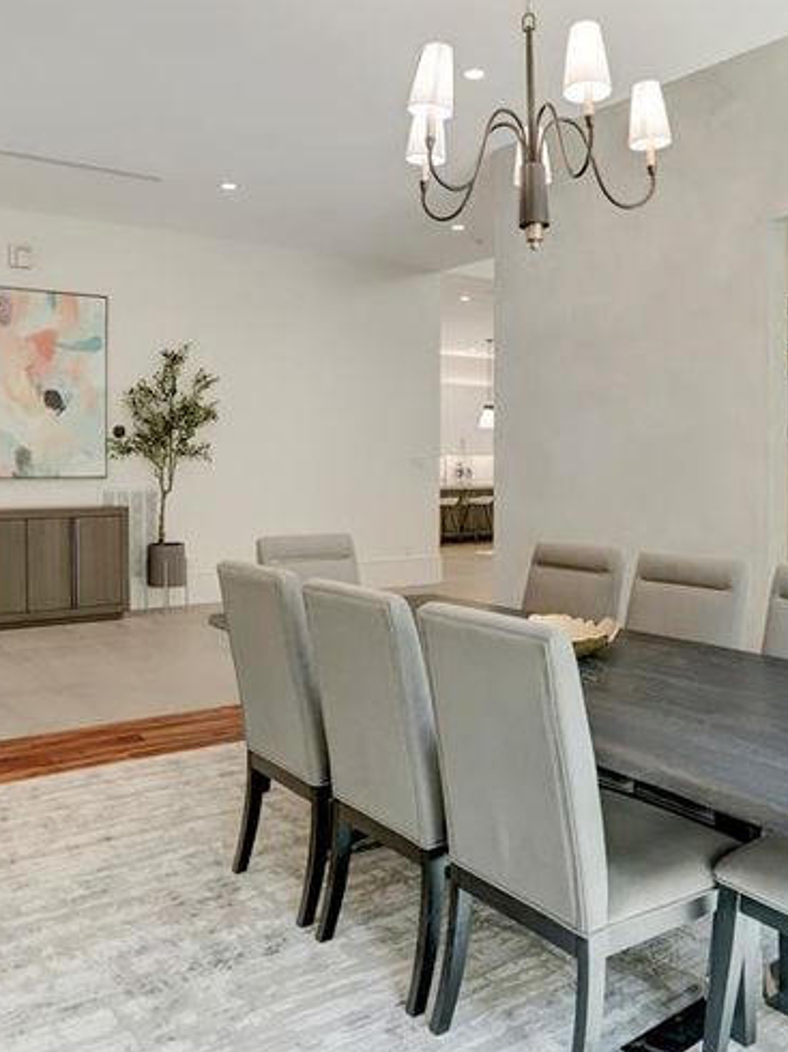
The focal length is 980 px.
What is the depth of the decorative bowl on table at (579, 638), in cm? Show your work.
Edges: (529, 619), (619, 627)
Physical span ≈ 25.3 cm
Span in the image = sqrt((619 - 529)^2 + (627 - 619)^2) = 90 px
Distance from the camera = focal length * physical span / span in the image = 980 * 25.3 / 90 = 275.5 cm
